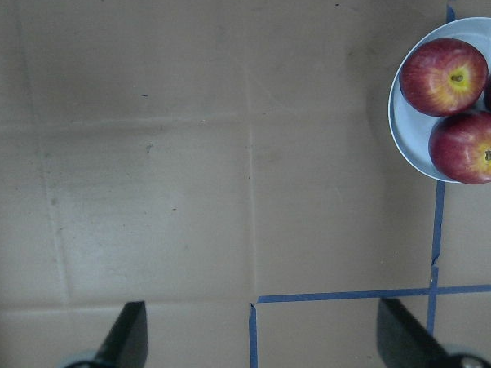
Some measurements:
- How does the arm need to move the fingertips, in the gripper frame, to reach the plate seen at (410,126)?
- 191 mm right, 82 mm up, 286 mm forward.
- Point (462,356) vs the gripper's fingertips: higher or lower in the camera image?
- Lower.
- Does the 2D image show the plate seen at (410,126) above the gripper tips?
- Yes.
